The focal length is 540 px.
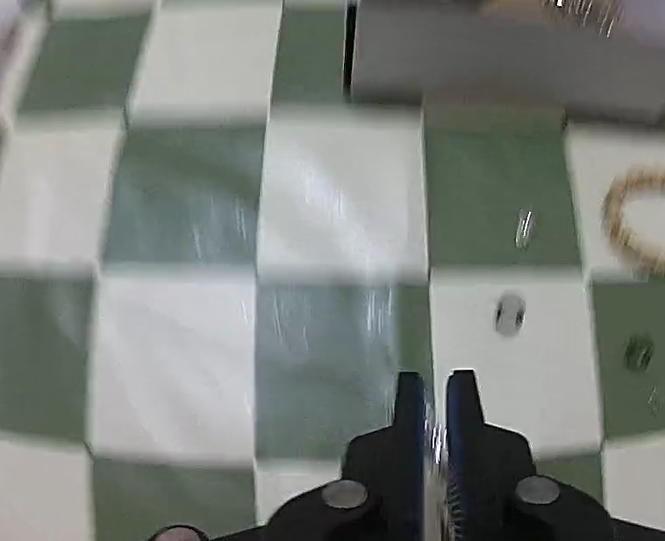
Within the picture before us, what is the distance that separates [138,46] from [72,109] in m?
0.05

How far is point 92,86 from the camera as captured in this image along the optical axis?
25.7 centimetres

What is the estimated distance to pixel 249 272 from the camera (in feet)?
0.75

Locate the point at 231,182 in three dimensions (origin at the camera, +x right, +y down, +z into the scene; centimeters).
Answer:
(-4.7, -3.9, 24.1)

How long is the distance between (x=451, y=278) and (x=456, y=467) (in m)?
0.15

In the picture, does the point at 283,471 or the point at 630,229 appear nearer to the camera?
the point at 283,471

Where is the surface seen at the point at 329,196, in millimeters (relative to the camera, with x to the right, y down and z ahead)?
(-2, -33, 239)

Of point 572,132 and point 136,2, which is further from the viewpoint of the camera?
point 136,2

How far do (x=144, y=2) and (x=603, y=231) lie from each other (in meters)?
0.28

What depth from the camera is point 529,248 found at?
233 mm

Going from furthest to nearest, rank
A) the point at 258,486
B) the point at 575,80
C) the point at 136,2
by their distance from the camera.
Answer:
1. the point at 136,2
2. the point at 575,80
3. the point at 258,486

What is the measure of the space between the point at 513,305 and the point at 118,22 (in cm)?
26.1

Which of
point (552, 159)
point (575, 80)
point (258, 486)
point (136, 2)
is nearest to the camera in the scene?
point (258, 486)

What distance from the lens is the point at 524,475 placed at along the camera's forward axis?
0.08 metres

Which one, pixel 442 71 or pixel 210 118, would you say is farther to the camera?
pixel 210 118

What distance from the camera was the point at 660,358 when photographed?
21.7 centimetres

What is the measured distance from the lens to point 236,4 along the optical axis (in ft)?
0.89

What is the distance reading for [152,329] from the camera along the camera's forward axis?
0.729ft

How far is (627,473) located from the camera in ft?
0.66

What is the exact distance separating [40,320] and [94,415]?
0.05 m

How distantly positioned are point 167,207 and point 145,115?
53mm

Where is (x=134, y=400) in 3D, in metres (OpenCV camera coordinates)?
(-0.085, 0.055, 0.214)

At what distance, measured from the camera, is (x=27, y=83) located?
25.8cm
